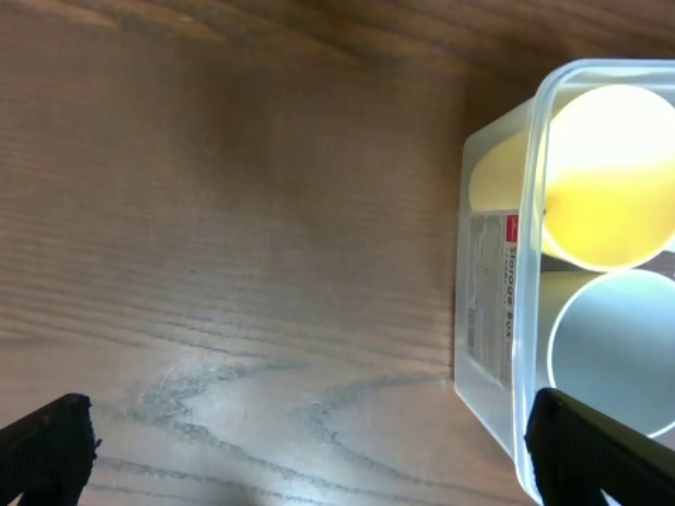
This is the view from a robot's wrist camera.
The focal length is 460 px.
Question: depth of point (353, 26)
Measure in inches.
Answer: 10.4 inches

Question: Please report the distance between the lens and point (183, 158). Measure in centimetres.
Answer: 25.5 centimetres

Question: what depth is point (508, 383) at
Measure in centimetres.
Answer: 19.9 centimetres

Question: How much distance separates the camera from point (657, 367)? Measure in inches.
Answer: 9.0 inches

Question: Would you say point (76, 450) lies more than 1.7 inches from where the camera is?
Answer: yes

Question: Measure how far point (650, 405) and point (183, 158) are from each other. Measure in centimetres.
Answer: 26.7 centimetres

